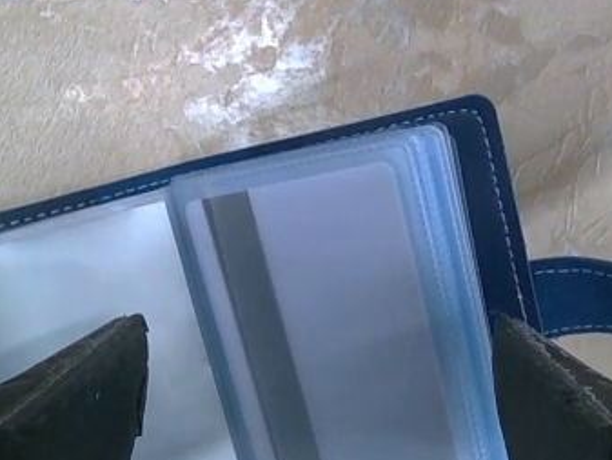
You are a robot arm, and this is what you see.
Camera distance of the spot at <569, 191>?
21.6 centimetres
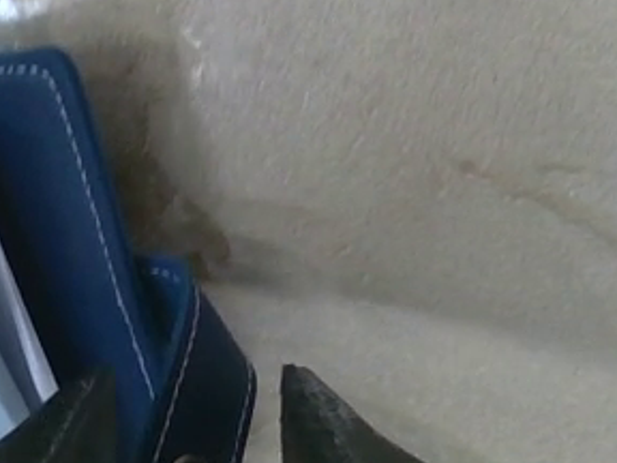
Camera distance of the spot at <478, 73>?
14.5 centimetres
